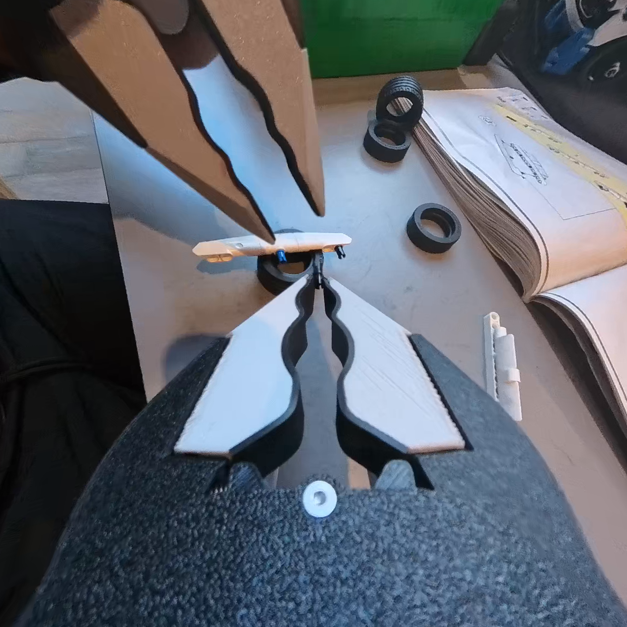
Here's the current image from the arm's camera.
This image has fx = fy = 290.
Tell me whether the point at column 318, row 384 is closer to the camera than the point at column 560, row 374. (yes/no)
Answer: Yes.
How far off is the point at column 474, row 343 from the point at column 537, row 311? Report lengths in cm.
Answer: 7.2
Could you estimate how far the point at column 537, row 311 is from the camera? Report lengths in cm.
Answer: 23.4
